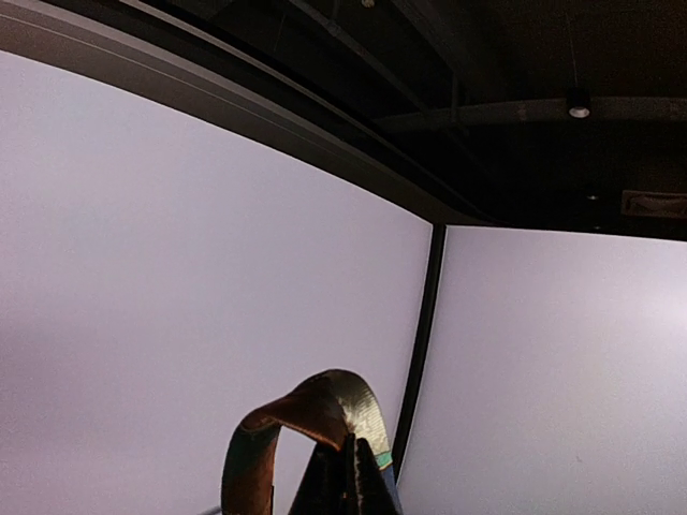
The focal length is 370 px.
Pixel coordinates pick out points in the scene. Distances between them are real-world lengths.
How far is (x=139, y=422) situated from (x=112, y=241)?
259 mm

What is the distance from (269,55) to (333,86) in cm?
62.8

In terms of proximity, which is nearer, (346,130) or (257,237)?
(257,237)

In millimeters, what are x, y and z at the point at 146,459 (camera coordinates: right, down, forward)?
(-282, 302, 447)

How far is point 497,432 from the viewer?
821mm

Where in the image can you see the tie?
[322, 406]

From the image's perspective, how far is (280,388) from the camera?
2.115 ft

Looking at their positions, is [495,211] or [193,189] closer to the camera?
[193,189]

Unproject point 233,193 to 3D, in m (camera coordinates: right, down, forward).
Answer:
(-0.152, -0.098, 0.537)

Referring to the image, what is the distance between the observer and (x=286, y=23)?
2.14m

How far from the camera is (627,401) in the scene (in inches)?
24.13

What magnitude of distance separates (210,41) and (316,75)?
89.3 cm

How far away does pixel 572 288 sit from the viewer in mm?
755

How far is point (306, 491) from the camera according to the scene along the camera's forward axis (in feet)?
0.21

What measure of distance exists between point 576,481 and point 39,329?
1.10 meters

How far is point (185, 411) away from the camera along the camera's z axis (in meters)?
0.50

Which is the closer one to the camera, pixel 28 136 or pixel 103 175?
pixel 28 136

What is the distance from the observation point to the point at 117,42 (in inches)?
57.91
